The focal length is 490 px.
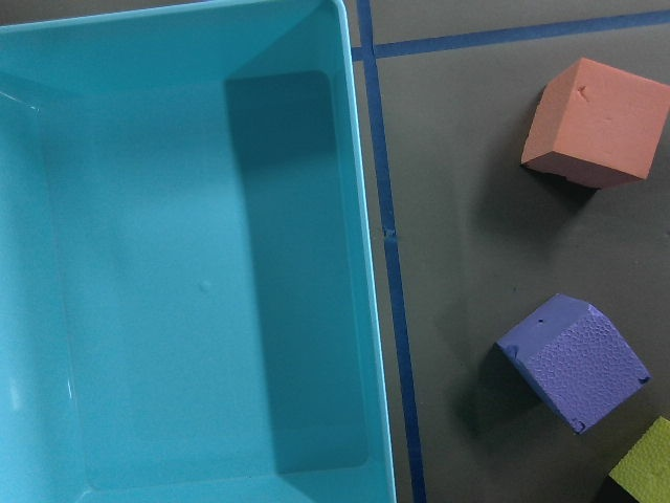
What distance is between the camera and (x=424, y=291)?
0.368 metres

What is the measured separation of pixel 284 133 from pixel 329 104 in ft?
0.130

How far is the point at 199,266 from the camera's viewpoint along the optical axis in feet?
1.203

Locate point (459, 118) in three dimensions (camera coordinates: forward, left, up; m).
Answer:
(0.361, -0.092, 0.100)

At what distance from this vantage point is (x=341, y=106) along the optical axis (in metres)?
0.313

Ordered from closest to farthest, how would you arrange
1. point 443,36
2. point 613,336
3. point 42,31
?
point 42,31, point 613,336, point 443,36

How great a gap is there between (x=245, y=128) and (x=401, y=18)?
0.140 metres

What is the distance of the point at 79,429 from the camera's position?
37.5 cm

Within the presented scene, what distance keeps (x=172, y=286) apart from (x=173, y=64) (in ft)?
0.518

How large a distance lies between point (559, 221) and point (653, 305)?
9.7 cm

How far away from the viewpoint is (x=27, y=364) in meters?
0.334

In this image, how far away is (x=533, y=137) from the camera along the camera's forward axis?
34.7 cm

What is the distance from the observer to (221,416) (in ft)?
1.223

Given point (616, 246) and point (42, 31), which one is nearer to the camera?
point (42, 31)

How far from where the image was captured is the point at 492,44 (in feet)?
1.172

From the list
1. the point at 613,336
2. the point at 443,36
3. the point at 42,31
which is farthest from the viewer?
the point at 443,36

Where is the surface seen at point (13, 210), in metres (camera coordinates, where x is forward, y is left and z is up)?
(0.332, 0.220, 0.030)

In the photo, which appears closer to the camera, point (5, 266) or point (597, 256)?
point (5, 266)

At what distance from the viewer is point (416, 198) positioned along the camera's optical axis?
36.4cm

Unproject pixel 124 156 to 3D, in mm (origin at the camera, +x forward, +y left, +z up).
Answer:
(362, 157, 72)

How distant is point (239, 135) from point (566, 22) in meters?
0.255

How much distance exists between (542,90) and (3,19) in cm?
40.6

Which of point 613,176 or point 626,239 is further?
point 626,239
